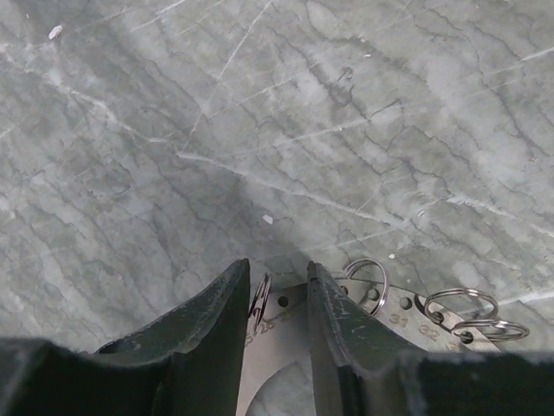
<question>Say the depth of the surface at <498, 268>.</question>
<answer>around 13.7cm</answer>
<question>depth from camera for the surface at <189, 50></question>
<answer>around 17.1cm</answer>
<question>closest to cam between the surface at <179, 180> and the surface at <4, 251>?</question>
<answer>the surface at <179, 180></answer>
<question>What is the true 3D distance from the surface at <4, 251> to the surface at <179, 180>?</question>
<answer>around 10.3cm</answer>
<question>The surface at <248, 359> is how far from the surface at <189, 50>?</question>
<answer>around 12.5cm</answer>
<question>Please determine how far apart the surface at <260, 2> and the surface at <250, 306> are.</question>
<answer>around 11.6cm</answer>
